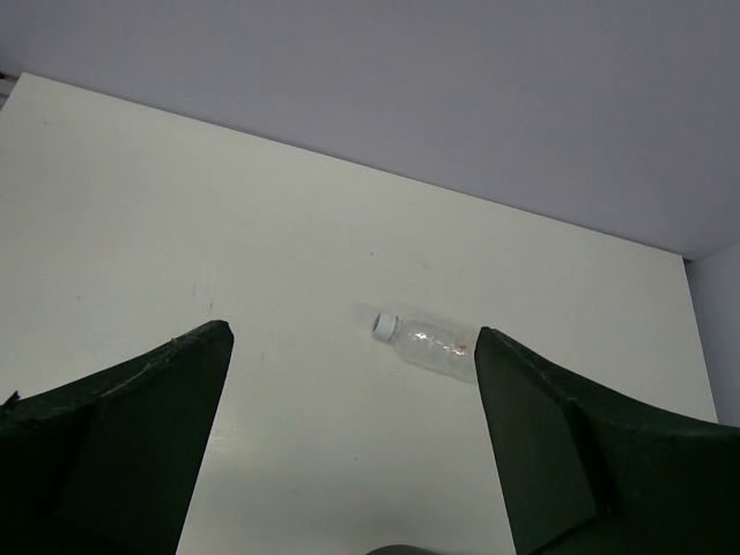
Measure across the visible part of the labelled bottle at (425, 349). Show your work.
Actual size ~ 6.5 cm
Endpoints: (420, 367), (433, 323)
Apparent size = sqrt((433 - 420)**2 + (367 - 323)**2) = 46 px
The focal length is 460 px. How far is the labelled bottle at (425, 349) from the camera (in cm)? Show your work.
Distance from the camera = focal length * actual size / apparent size = 460 * 6.5 / 46 = 65.0 cm
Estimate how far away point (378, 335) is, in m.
0.60
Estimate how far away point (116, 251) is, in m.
0.53
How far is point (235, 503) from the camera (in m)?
0.48
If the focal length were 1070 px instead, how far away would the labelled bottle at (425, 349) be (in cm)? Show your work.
Distance from the camera = focal length * actual size / apparent size = 1070 * 6.5 / 46 = 151.2 cm
